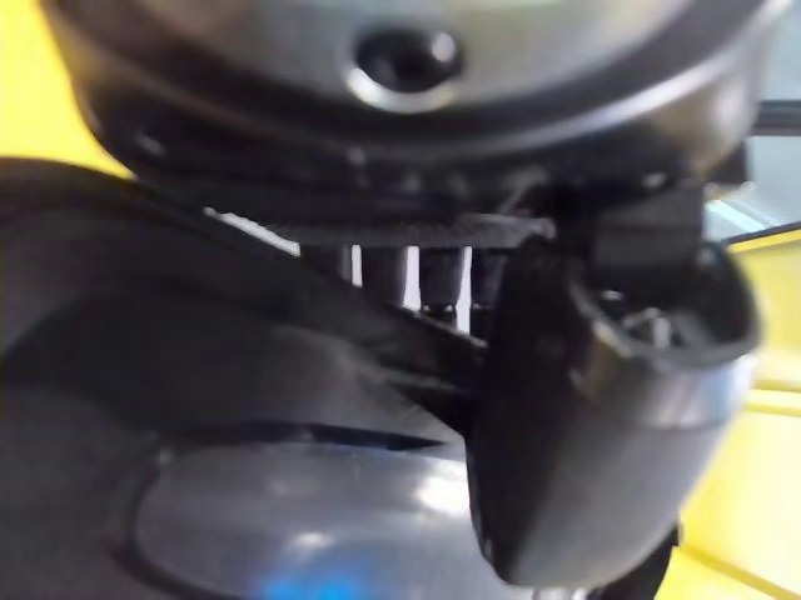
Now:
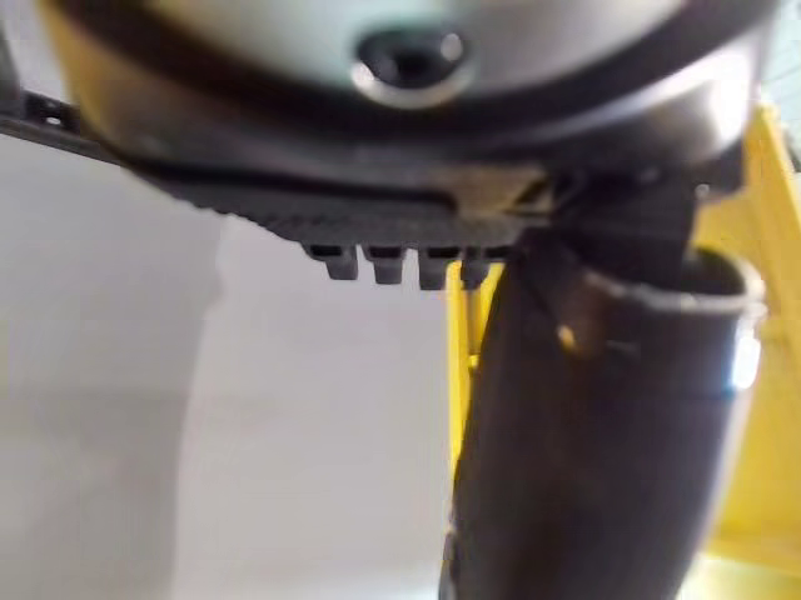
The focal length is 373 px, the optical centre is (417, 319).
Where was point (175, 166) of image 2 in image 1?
on the gripper
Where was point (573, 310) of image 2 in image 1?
moved
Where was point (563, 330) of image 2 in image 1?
moved
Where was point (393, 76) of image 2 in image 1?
moved
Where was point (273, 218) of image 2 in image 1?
on the gripper
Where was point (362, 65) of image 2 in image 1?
moved
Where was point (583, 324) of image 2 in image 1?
moved
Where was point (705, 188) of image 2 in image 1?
on the gripper
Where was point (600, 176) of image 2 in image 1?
on the gripper
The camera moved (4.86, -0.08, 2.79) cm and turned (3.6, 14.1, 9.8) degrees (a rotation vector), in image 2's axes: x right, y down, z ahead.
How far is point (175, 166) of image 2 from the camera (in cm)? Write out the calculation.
Match in image 1: it moves with the camera, so can't triangulate
Estimated depth ≈ 5.0 cm
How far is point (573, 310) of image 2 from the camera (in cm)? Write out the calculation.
Match in image 1: it moved, so can't triangulate
Estimated depth ≈ 4.8 cm
